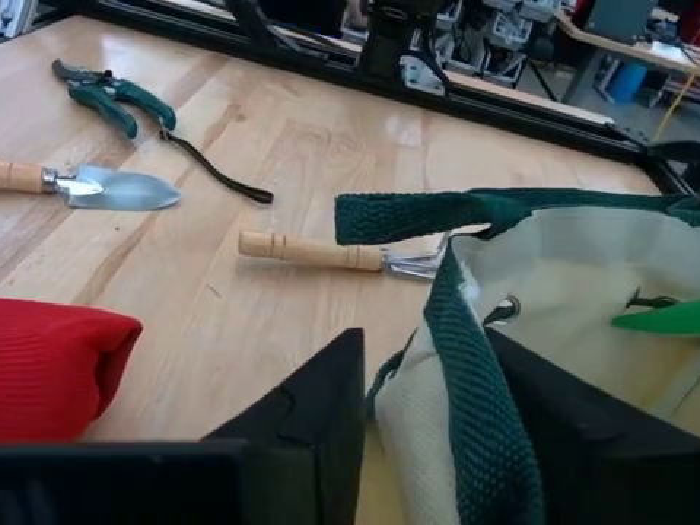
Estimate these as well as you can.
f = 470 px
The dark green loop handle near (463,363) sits 80 millimeters from the camera.
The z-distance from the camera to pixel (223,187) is 362 millimeters.
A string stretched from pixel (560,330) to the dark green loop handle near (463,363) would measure 74 millimeters.
